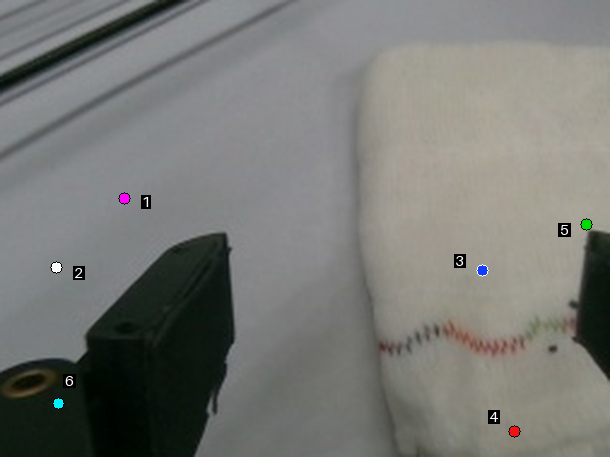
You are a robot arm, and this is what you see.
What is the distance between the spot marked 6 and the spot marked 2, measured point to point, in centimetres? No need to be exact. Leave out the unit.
10

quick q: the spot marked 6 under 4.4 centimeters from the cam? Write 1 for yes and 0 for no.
0

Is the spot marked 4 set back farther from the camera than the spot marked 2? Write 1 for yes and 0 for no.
0

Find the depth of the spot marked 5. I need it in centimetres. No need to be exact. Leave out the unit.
16

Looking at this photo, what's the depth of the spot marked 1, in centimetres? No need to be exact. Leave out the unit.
17

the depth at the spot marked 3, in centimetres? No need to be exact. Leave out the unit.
15

